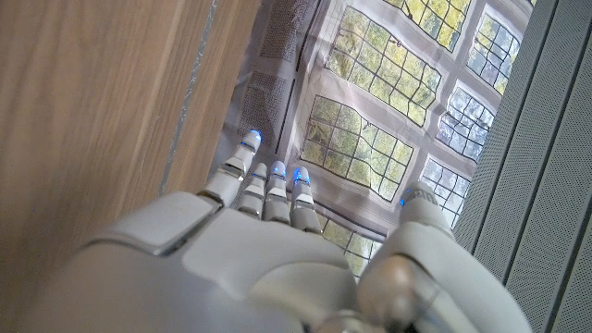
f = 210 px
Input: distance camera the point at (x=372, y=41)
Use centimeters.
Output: 53.7 cm.
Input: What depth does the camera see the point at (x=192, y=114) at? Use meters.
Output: 0.337 m.
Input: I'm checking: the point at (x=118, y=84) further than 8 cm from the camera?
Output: Yes.
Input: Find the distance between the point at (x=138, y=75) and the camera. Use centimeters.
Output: 19.0 cm.
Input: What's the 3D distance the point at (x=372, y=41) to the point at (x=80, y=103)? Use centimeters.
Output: 59.0 cm.
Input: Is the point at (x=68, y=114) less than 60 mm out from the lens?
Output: No.
